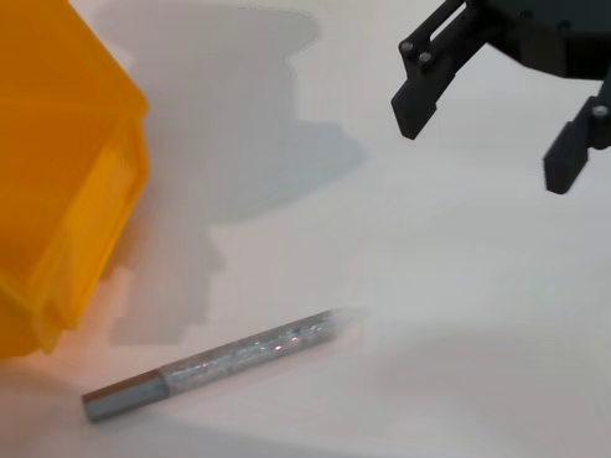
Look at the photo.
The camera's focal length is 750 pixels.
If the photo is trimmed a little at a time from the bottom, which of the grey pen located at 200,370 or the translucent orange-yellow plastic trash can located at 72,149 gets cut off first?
the grey pen
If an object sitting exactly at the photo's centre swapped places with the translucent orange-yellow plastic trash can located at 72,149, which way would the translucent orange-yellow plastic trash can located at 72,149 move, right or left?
right
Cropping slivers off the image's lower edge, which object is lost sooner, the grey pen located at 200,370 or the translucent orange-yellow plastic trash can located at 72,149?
the grey pen
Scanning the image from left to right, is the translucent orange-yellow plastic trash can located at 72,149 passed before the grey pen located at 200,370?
yes
